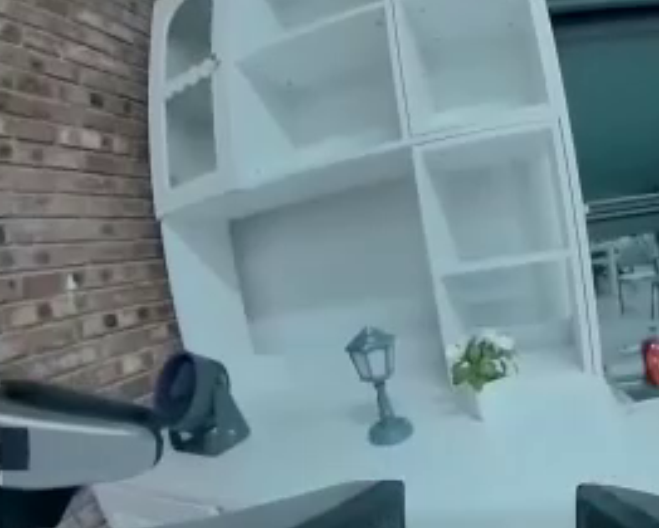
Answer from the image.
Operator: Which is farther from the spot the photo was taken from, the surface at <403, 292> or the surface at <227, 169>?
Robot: the surface at <403, 292>
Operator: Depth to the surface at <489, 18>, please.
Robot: about 761 mm
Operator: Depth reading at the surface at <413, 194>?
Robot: about 1044 mm
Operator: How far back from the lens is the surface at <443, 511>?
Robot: about 358 mm
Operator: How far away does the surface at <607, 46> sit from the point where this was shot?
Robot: about 1074 mm
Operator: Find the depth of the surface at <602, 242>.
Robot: about 1020 mm
